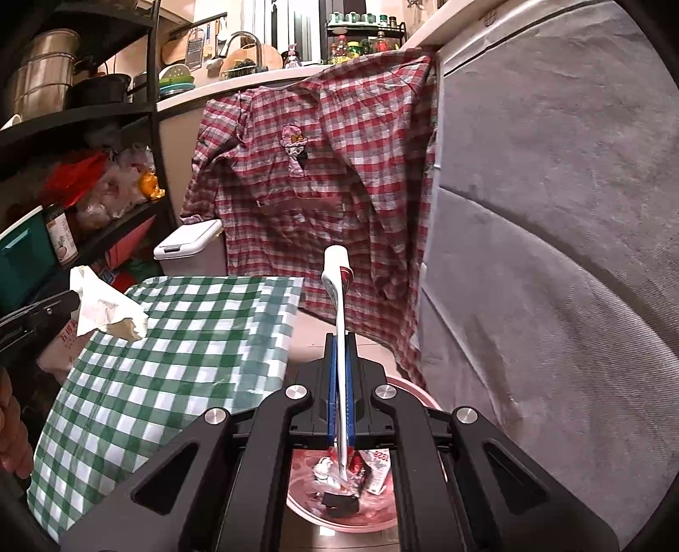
- In the actual world, pixel (253, 164) is how far from pixel (503, 334) in cm?
= 76.8
- Is distance camera to pixel (399, 287) smaller than 35 cm?
= no
- Pixel (503, 334) — depth in cm?
= 23.0
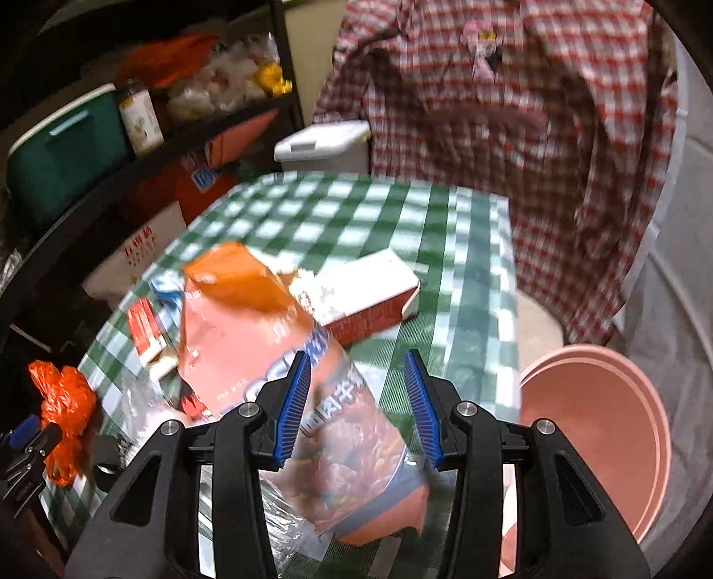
- In the actual world, pixel (381, 478) is how far from pixel (443, 219) in cm?
= 29.7
- Is distance camera to pixel (272, 348) smaller than 7 cm?
= no
- Pixel (381, 478) — depth in cm?
= 10.1
